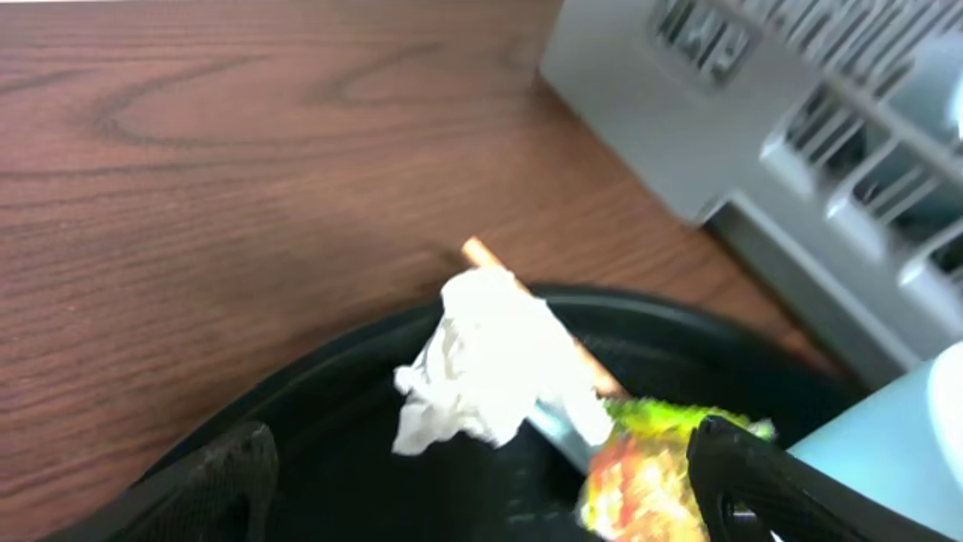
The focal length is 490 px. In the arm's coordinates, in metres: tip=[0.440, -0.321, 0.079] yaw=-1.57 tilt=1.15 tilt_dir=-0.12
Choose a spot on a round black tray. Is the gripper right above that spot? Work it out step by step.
Round black tray: at (470, 491)
Where the gripper would land: (418, 527)
Gap right in the image ≈ 0.017 m
Gap up in the image ≈ 0.012 m
Image right, in the arm's axes = (cos(yaw), sin(yaw)) = (cos(-1.57), sin(-1.57)) = (0.001, -1.000)
Image up, in the arm's axes = (-sin(yaw), cos(yaw)) = (1.000, 0.001)
Move = gap right * image right + gap up * image up = 0.017 * (0.001, -1.000) + 0.012 * (1.000, 0.001) = (0.012, -0.017) m
Goal = tip + move = (0.440, -0.321) + (0.012, -0.017) = (0.452, -0.338) m
Length of the move = sqrt(0.012^2 + (-0.017)^2) = 0.021 m
Lined up (within 0.02 m)? 0.021 >= 0.02, so no
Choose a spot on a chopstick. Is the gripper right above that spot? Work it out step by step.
Chopstick: at (476, 253)
Where the gripper would land: (418, 527)
Gap right in the image ≈ 0.010 m
Gap up in the image ≈ 0.092 m
Image right, in the arm's axes = (cos(yaw), sin(yaw)) = (cos(-1.57), sin(-1.57)) = (0.001, -1.000)
Image up, in the arm's axes = (-sin(yaw), cos(yaw)) = (1.000, 0.001)
Move = gap right * image right + gap up * image up = 0.010 * (0.001, -1.000) + 0.092 * (1.000, 0.001) = (0.092, -0.010) m
Goal = tip + move = (0.440, -0.321) + (0.092, -0.010) = (0.532, -0.331) m
Length of the move = sqrt(0.092^2 + (-0.010)^2) = 0.093 m
Lined up (within 0.02 m)? 0.093 >= 0.02, so no
